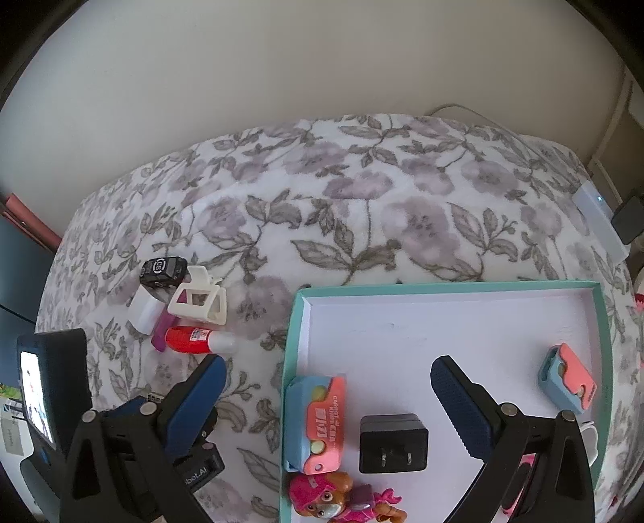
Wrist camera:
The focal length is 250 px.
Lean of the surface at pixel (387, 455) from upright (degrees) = 89
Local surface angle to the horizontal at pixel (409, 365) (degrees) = 0
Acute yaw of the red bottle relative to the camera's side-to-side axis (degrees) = 2
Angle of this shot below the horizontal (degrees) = 61
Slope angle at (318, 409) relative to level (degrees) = 23
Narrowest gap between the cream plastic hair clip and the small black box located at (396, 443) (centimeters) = 14
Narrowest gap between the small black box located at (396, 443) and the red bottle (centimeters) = 12
